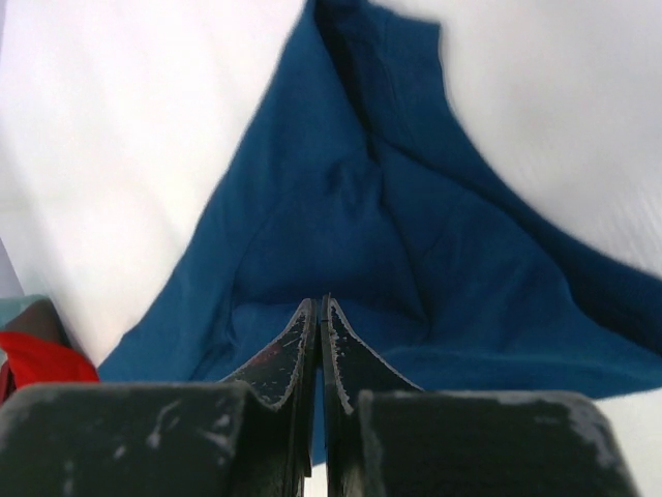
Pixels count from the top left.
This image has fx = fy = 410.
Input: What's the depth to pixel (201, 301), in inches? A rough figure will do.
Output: ~13 in
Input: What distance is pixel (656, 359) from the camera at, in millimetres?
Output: ~139 mm
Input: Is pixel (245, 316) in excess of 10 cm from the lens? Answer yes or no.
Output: yes
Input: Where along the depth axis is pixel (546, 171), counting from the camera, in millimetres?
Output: ~165 mm
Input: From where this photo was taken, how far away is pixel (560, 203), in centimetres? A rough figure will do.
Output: ~16 cm
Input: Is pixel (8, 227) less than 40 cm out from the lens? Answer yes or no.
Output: no
